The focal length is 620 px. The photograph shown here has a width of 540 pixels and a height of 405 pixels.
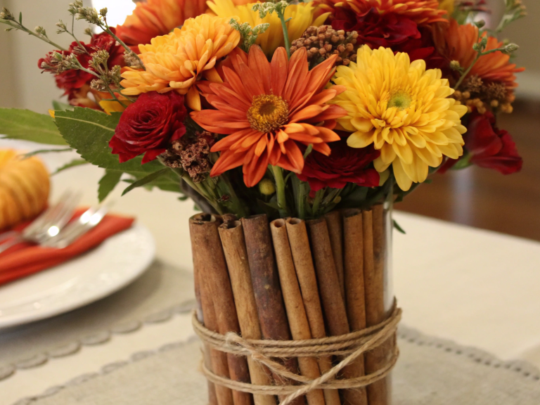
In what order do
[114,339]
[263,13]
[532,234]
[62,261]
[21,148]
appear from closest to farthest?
[263,13] < [114,339] < [62,261] < [21,148] < [532,234]

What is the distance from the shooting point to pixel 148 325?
69 centimetres

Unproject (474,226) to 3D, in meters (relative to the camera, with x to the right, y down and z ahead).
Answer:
(0.84, 0.10, 2.49)

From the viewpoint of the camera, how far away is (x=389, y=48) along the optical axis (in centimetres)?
38

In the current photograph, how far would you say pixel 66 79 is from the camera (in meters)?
0.44

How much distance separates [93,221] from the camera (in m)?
0.86

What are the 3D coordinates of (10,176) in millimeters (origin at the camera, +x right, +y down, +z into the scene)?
(-366, -37, 887)

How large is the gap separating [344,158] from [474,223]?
7.66 ft

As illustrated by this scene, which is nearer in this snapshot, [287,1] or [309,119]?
[309,119]

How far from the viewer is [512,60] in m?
0.49

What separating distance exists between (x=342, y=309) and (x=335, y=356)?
0.04 meters

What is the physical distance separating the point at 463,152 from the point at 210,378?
0.83 feet

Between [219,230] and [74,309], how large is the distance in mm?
349

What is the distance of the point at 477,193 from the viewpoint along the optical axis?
2928mm

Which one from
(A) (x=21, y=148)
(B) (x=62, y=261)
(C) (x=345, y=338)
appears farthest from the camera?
(A) (x=21, y=148)

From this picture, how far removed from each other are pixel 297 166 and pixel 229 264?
0.12 meters

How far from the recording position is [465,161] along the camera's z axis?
0.47m

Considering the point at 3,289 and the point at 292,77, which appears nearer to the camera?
the point at 292,77

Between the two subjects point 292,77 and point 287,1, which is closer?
point 292,77

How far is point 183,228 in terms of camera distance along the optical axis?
947 mm

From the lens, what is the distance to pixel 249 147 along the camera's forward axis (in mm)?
350

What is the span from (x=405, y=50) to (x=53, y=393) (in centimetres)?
43

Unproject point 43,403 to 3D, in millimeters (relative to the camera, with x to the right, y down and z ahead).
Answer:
(-201, 179, 556)
